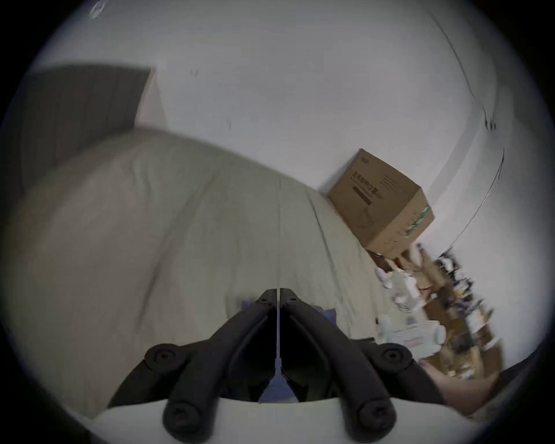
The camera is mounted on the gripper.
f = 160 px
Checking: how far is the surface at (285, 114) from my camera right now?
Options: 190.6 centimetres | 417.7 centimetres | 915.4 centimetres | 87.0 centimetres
87.0 centimetres
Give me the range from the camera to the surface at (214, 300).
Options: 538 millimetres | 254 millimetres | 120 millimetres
254 millimetres
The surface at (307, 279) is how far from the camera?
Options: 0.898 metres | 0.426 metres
0.426 metres
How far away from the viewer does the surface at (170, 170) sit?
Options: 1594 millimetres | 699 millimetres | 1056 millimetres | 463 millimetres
463 millimetres
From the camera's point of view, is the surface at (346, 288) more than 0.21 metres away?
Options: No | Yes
Yes
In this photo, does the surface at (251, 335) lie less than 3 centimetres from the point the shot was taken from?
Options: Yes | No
No
